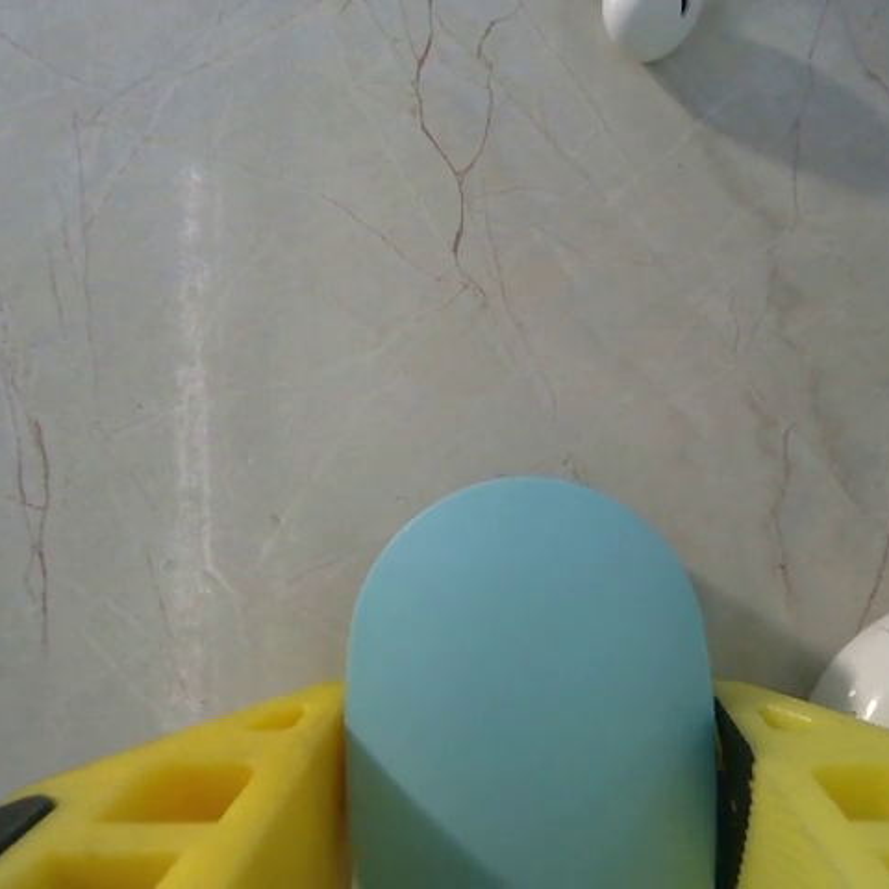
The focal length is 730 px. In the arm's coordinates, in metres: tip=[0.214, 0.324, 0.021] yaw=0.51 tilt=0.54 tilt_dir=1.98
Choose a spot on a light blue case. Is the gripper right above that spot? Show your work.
Light blue case: at (528, 667)
Spot straight below the gripper: (532, 721)
Offset right in the image ≈ -0.001 m
Offset up in the image ≈ 0.010 m
Image right, in the arm's axes = (cos(yaw), sin(yaw)) = (cos(0.51), sin(0.51)) = (0.873, 0.488)
Image up, in the arm's axes = (-sin(yaw), cos(yaw)) = (-0.488, 0.873)
Move = offset right * image right + offset up * image up = -0.001 * (0.873, 0.488) + 0.010 * (-0.488, 0.873) = (-0.006, 0.008) m
New position = tip + move = (0.214, 0.324) + (-0.006, 0.008) = (0.208, 0.332) m
Distance to move = sqrt((-0.006)^2 + 0.008^2) = 0.010 m
Lined up (within 0.02 m)? 0.010 < 0.02, so yes
